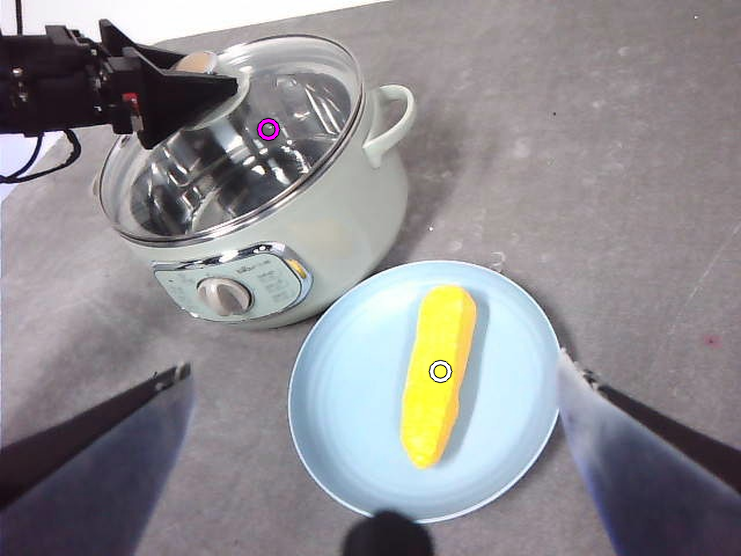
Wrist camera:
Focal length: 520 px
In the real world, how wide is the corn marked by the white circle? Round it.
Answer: About 4 cm
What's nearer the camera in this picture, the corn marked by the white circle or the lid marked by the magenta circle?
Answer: The corn
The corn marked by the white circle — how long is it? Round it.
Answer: About 13 cm
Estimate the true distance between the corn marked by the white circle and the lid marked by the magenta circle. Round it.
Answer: About 32 cm
